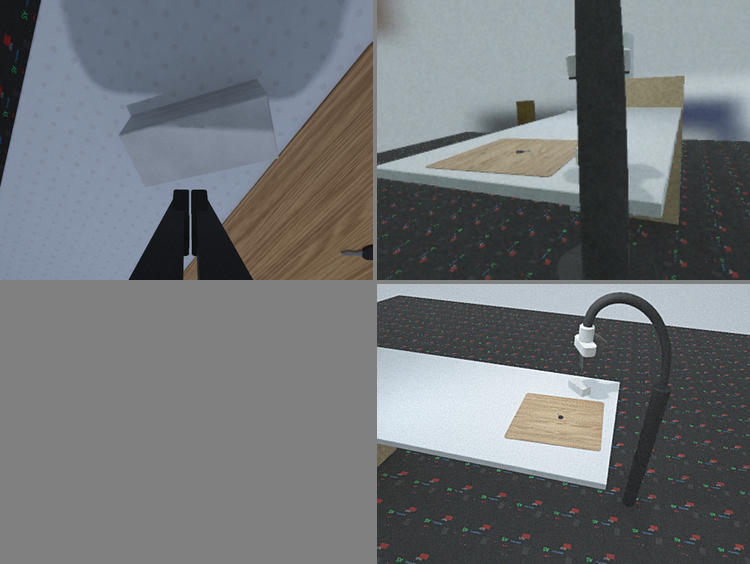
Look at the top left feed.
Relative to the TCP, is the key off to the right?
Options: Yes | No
Yes
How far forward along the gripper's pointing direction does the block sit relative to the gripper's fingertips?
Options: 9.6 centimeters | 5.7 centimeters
5.7 centimeters
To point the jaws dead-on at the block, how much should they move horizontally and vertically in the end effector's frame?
right: 0.9 centimeters, up: 0.5 centimeters
